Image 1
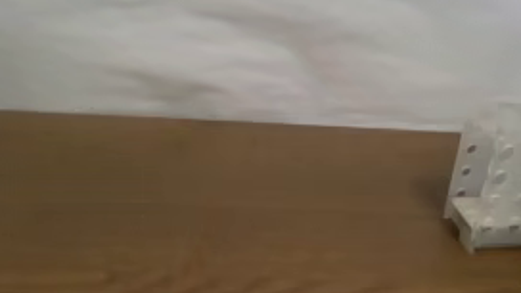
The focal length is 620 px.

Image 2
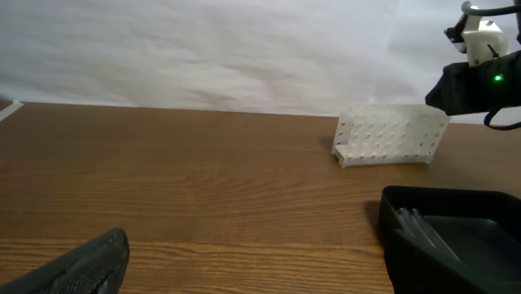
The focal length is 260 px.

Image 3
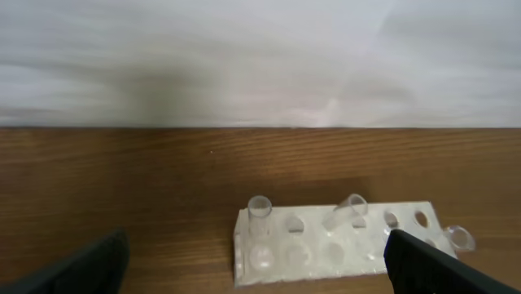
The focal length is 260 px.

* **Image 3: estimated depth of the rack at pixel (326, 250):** 0.209 m.
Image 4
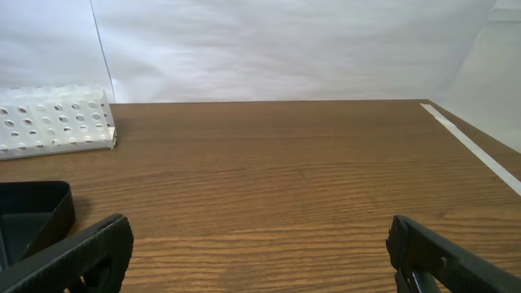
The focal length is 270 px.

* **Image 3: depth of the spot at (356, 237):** 0.217 m.
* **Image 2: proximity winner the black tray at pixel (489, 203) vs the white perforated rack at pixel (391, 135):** The black tray.
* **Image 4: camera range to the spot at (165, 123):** 0.518 m.
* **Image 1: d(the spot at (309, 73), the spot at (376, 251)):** 0.233 m.
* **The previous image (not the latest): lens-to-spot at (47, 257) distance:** 0.260 m.
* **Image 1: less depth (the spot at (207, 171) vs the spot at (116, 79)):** The spot at (207, 171).
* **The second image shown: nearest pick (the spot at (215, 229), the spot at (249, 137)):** The spot at (215, 229).
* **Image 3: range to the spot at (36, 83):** 0.273 m.
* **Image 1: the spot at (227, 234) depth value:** 0.454 m.
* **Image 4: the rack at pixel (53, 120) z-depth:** 0.393 m.
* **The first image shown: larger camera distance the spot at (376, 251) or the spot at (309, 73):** The spot at (309, 73).
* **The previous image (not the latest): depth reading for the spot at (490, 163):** 0.392 m.
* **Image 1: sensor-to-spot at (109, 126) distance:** 0.613 m.
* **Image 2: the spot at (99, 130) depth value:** 0.522 m.
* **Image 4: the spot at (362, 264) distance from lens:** 0.276 m.
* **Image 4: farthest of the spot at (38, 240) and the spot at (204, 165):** The spot at (204, 165).
